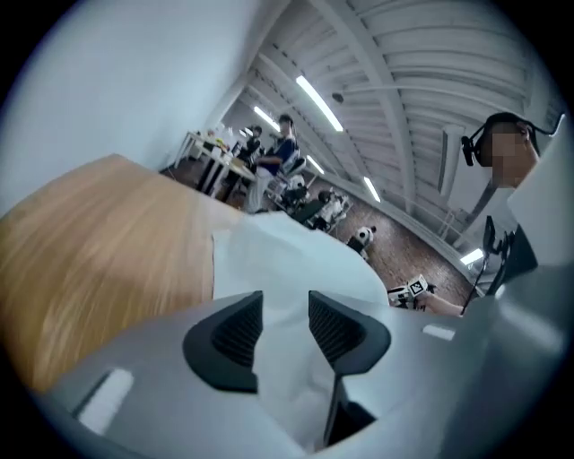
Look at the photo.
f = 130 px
What's the range from the camera to pixel [401, 233] in meters? Tell me briefly.
About 3.72 meters from the camera.
hey which is further back, pixel [363, 114] or pixel [380, 270]
Tell me briefly.
Pixel [380, 270] is the farther one.
the depth at pixel [383, 220] in meters? Tell me briefly.
Estimated at 4.24 meters.
What is the Euclidean distance between pixel [401, 233] and pixel [363, 114] in meters? Tell me briefly.
3.80 meters
What distance is pixel [404, 303] from the camera at in meters? Tell me briefly.
Somewhere near 0.47 meters.
